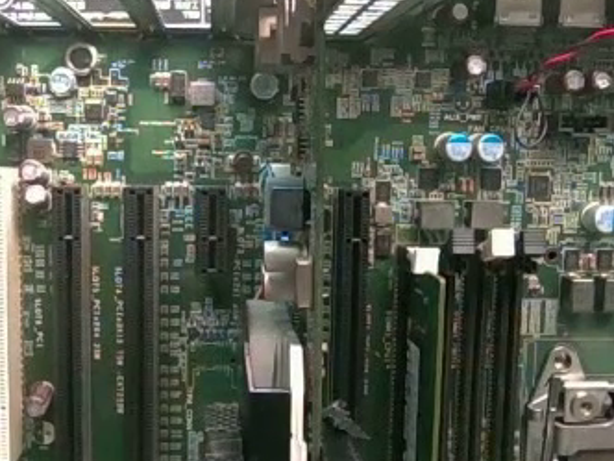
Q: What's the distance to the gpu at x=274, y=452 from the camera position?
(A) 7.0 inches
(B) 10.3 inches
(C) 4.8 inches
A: (C) 4.8 inches
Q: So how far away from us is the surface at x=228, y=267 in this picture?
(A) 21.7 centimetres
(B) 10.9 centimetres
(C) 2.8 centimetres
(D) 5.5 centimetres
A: (A) 21.7 centimetres
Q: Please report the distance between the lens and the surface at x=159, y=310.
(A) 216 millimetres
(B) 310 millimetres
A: (A) 216 millimetres
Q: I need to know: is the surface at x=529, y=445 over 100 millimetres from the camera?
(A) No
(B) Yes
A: (B) Yes
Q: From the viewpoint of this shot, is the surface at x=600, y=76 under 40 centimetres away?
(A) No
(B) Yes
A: (B) Yes
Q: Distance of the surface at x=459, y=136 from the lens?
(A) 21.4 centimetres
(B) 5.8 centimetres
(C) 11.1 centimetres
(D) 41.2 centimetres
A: (A) 21.4 centimetres
